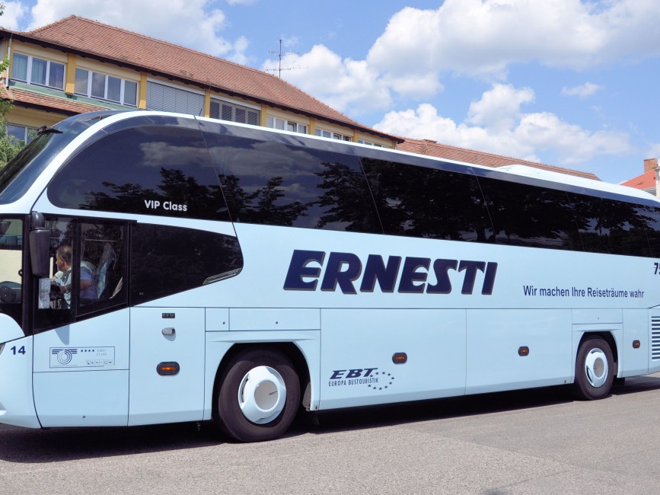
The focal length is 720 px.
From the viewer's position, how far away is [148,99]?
29.7 meters

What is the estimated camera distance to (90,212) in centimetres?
696

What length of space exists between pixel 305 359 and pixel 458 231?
3.09 m

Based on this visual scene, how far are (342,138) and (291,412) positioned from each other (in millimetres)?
30108

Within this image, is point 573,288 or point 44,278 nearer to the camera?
point 44,278

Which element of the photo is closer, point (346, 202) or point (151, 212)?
point (151, 212)

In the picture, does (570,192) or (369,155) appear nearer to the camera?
(369,155)

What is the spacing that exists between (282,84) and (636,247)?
1182 inches

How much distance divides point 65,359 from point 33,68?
22.7m

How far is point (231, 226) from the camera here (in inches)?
308

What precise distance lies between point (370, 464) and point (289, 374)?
5.51ft

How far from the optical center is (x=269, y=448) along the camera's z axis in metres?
7.64

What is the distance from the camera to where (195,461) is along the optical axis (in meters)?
6.93

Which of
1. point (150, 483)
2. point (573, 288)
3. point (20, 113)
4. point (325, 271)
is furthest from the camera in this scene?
point (20, 113)

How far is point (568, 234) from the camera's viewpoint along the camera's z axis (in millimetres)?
11671

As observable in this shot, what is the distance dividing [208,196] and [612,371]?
26.7 feet

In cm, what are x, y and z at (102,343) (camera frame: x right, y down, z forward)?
(-222, 94, 691)

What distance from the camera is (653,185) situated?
220 ft

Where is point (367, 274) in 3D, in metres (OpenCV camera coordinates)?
(0.46, 0.33, 8.94)

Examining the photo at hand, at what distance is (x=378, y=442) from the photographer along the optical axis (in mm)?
8071

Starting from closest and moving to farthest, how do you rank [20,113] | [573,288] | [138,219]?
[138,219]
[573,288]
[20,113]

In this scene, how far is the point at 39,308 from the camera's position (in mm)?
6643

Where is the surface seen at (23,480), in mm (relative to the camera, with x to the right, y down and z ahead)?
(-2587, 1968, 5961)
